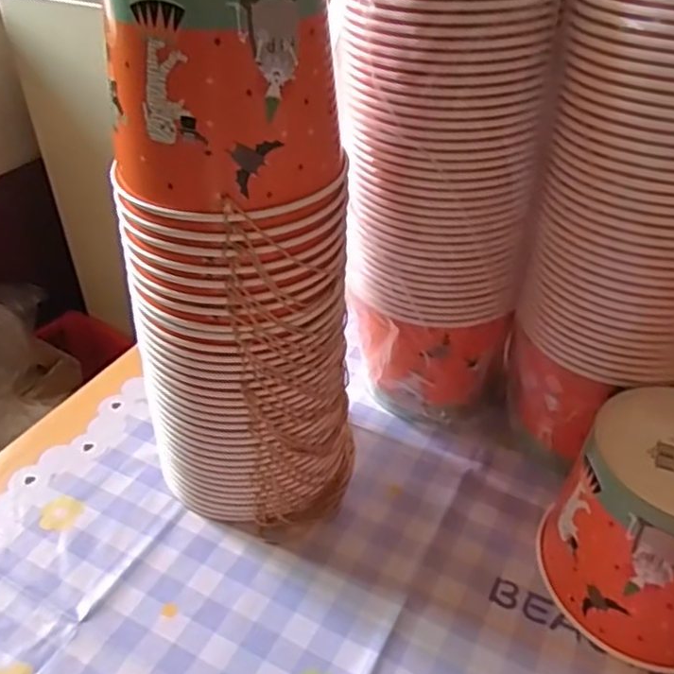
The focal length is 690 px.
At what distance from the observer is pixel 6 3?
929mm

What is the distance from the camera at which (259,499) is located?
0.571 metres

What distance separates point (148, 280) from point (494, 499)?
13.72 inches

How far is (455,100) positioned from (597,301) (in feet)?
0.585

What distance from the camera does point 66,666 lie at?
1.615 feet

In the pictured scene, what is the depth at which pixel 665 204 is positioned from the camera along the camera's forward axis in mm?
433

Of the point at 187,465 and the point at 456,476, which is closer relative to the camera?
the point at 187,465

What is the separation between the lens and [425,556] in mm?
562

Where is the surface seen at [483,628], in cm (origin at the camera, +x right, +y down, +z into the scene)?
(10.9, 21.5, 51.5)

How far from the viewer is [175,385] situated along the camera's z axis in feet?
1.703

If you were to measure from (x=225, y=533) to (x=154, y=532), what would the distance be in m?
0.059

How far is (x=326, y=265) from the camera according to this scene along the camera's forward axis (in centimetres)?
48.4

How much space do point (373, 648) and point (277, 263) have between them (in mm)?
284

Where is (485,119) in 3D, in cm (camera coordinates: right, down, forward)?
(10.4, -15.2, 47.3)

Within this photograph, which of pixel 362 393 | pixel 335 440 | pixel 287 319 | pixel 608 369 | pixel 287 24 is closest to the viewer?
pixel 287 24

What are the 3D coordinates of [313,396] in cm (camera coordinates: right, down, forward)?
(-1.8, 4.6, 53.7)

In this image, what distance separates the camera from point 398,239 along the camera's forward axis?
1.796 ft

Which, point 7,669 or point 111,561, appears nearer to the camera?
point 7,669

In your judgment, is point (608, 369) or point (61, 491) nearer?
point (608, 369)

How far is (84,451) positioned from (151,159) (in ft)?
1.153

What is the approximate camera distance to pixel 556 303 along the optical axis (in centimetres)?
52.8

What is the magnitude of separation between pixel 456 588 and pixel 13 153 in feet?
3.895

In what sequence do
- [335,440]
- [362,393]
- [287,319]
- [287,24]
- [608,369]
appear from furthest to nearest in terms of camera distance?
[362,393]
[335,440]
[608,369]
[287,319]
[287,24]
